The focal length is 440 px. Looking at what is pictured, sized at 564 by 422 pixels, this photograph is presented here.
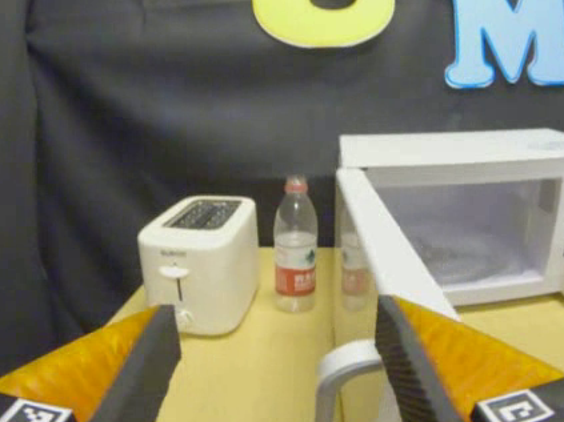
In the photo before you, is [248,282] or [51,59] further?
[51,59]

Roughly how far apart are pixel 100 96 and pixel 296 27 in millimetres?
453

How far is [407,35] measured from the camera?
0.80 m

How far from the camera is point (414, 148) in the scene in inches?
24.72

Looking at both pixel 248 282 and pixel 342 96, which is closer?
pixel 248 282

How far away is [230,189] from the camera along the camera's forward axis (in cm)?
89.8

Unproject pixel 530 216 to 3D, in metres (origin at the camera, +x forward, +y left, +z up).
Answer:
(0.615, -0.400, -0.031)

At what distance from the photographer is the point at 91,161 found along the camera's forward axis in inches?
35.21

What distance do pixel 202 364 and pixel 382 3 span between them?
0.83 meters

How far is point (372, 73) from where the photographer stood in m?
0.82

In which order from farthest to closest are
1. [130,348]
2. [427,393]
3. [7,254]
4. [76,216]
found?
[76,216] > [7,254] > [130,348] > [427,393]

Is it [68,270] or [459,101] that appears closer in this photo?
[459,101]

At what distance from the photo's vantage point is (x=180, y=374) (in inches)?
19.92

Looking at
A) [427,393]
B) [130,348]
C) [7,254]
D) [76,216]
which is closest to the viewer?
[427,393]

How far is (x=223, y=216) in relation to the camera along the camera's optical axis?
63.0 cm

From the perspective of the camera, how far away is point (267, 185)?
894mm

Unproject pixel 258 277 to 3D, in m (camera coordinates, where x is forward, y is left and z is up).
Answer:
(0.739, 0.041, -0.134)

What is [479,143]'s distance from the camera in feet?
2.11

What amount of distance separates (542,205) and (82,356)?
650 mm

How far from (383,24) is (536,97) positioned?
0.41 meters

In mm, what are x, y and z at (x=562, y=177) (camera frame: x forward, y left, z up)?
(508, -392, 29)

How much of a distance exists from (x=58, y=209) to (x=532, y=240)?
983 mm

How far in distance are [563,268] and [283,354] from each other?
0.44 m
